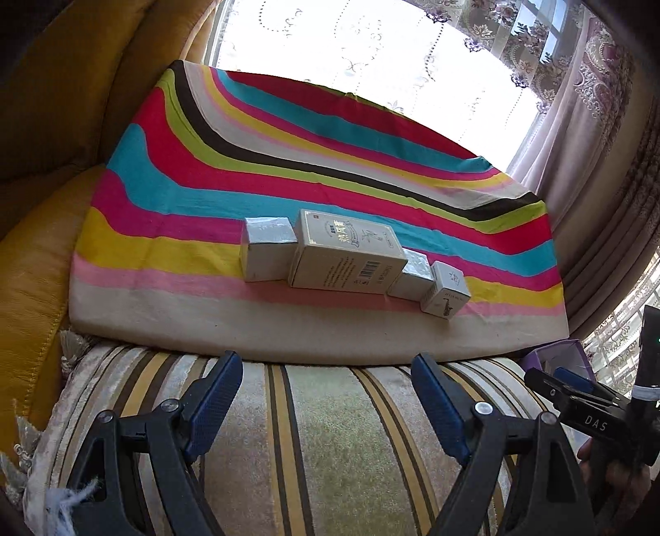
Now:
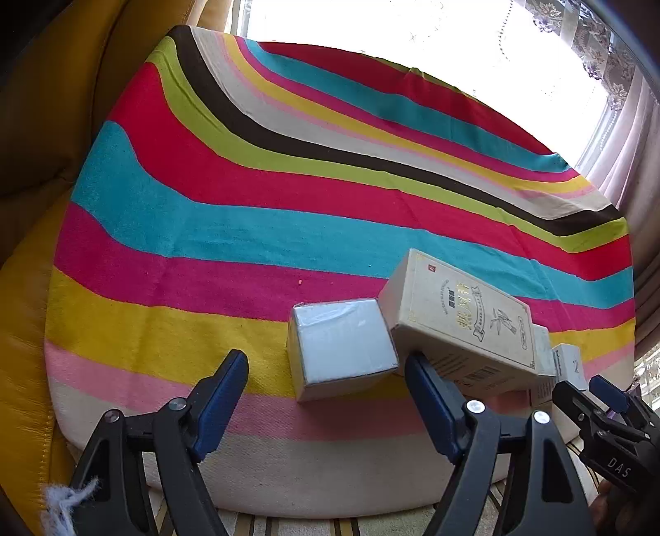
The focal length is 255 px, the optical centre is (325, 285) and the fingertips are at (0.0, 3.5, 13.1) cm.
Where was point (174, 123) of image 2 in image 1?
[169, 132]
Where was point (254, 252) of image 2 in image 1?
[219, 212]
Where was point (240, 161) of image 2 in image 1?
[209, 162]
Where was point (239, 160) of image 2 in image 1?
[208, 162]
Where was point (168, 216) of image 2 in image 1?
[164, 192]
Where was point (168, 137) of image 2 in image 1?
[165, 141]
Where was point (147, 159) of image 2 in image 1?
[152, 154]
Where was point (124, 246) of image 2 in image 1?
[135, 206]
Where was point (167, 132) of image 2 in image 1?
[165, 137]
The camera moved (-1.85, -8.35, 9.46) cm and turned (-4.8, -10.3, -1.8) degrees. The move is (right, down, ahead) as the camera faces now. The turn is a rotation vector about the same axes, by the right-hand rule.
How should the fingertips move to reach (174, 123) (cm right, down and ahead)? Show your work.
In image 1: (169, 132)
Lens distortion: too large to triangulate
Depth ≈ 16.8 cm
Right of the camera ≈ -13.9 cm
Down from the camera ≈ -14.8 cm
Offset = (right, down, depth) − fingertips = (-13.9, -14.8, 16.8) − (0.0, 3.5, 13.1) = (-13.9, -18.3, 3.7) cm
Between the fingers? no
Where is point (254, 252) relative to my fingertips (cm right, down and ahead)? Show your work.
In image 1: (219, 212)
Lens distortion: too large to triangulate
Depth ≈ 17.5 cm
Right of the camera = (x − centre x) × depth ÷ focal length = (254 − 325) × 17.5 ÷ 255 = -4.9 cm
Down from the camera = (y − centre y) × depth ÷ focal length = (252 − 285) × 17.5 ÷ 255 = -2.3 cm
Offset = (right, down, depth) − fingertips = (-4.9, -2.3, 17.5) − (0.0, 3.5, 13.1) = (-4.9, -5.8, 4.4) cm
Between the fingers? no
